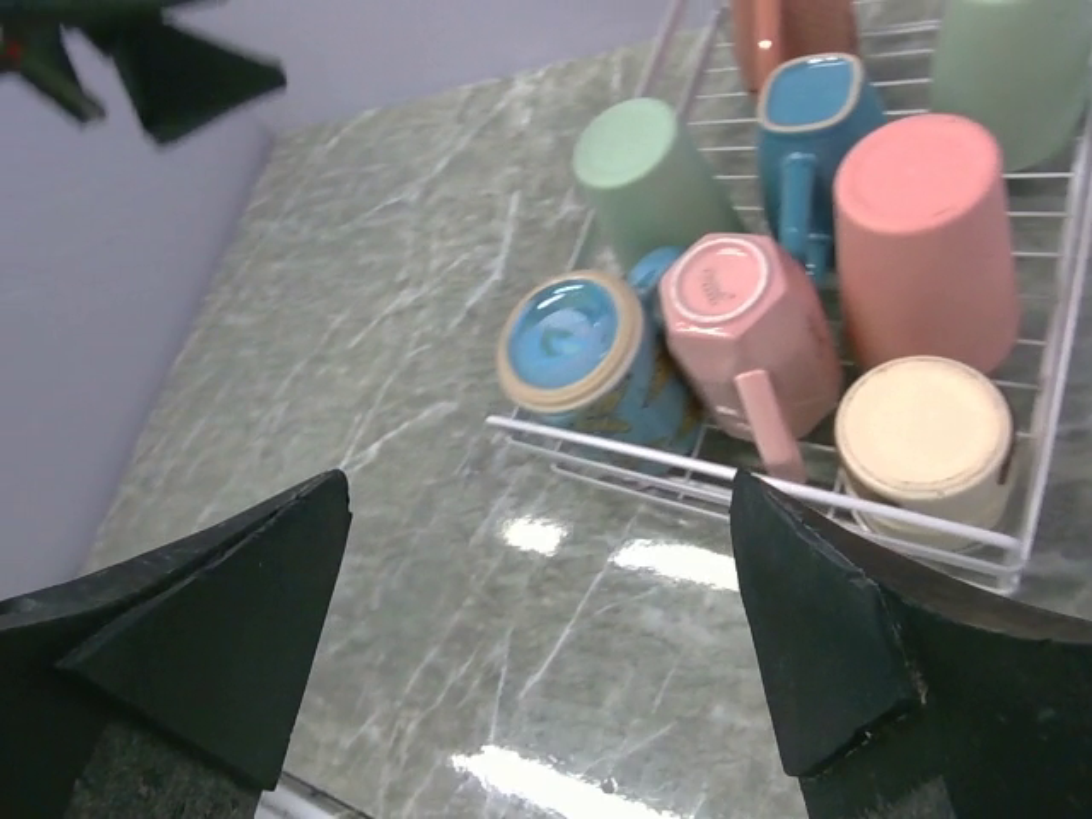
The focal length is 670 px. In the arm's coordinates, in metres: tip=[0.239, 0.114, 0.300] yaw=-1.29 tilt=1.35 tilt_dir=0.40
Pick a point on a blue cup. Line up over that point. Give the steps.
Blue cup: pixel (582, 357)
Where the gripper would land: (800, 632)
Offset right in the picture ≈ -0.056 m
Offset up in the picture ≈ 0.115 m
Picture right, in the arm's axes = (cos(yaw), sin(yaw)) = (cos(-1.29), sin(-1.29)) = (0.277, -0.961)
Picture up, in the arm's axes = (-sin(yaw), cos(yaw)) = (0.961, 0.277)
Move = offset right × picture right + offset up × picture up = -0.056 × (0.277, -0.961) + 0.115 × (0.961, 0.277) = (0.095, 0.086) m
Goal = tip + move = (0.239, 0.114) + (0.095, 0.086) = (0.334, 0.200) m
Distance to move = √(0.095² + 0.086²) = 0.128 m
Lined up to begin with (within 0.02 m)? 0.128 ≥ 0.02, so no
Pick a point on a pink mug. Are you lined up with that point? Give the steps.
Pink mug: pixel (744, 323)
Where the gripper would land: (800, 632)
Offset right in the picture ≈ 0.022 m (measured in the arm's xy plane; from this camera angle, the point appears left of the landing spot)
Offset up in the picture ≈ 0.116 m
Picture right, in the arm's axes = (cos(yaw), sin(yaw)) = (cos(-1.29), sin(-1.29)) = (0.277, -0.961)
Picture up, in the arm's axes = (-sin(yaw), cos(yaw)) = (0.961, 0.277)
Move = offset right × picture right + offset up × picture up = 0.022 × (0.277, -0.961) + 0.116 × (0.961, 0.277) = (0.118, 0.011) m
Goal = tip + move = (0.239, 0.114) + (0.118, 0.011) = (0.357, 0.125) m
Distance to move = √(0.118² + 0.011²) = 0.119 m
Lined up (within 0.02 m)? 0.119 ≥ 0.02, so no
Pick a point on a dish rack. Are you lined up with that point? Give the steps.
Dish rack: pixel (1048, 197)
Where the gripper would land: (800, 632)
Offset right in the picture ≈ 0.185 m
Offset up in the picture ≈ 0.249 m
Picture right, in the arm's axes = (cos(yaw), sin(yaw)) = (cos(-1.29), sin(-1.29)) = (0.277, -0.961)
Picture up, in the arm's axes = (-sin(yaw), cos(yaw)) = (0.961, 0.277)
Move = offset right × picture right + offset up × picture up = 0.185 × (0.277, -0.961) + 0.249 × (0.961, 0.277) = (0.291, -0.109) m
Goal = tip + move = (0.239, 0.114) + (0.291, -0.109) = (0.530, 0.005) m
Distance to move = √(0.291² + (-0.109)²) = 0.311 m
Lined up (within 0.02 m)? 0.311 ≥ 0.02, so no
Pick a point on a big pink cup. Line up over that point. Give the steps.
Big pink cup: pixel (923, 234)
Where the gripper would land: (800, 632)
Offset right in the picture ≈ 0.098 m
Offset up in the picture ≈ 0.127 m
Picture right, in the arm's axes = (cos(yaw), sin(yaw)) = (cos(-1.29), sin(-1.29)) = (0.277, -0.961)
Picture up, in the arm's axes = (-sin(yaw), cos(yaw)) = (0.961, 0.277)
Move = offset right × picture right + offset up × picture up = 0.098 × (0.277, -0.961) + 0.127 × (0.961, 0.277) = (0.149, -0.059) m
Goal = tip + move = (0.239, 0.114) + (0.149, -0.059) = (0.388, 0.055) m
Distance to move = √(0.149² + (-0.059)²) = 0.160 m
Lined up to begin with (within 0.02 m)? 0.160 ≥ 0.02, so no
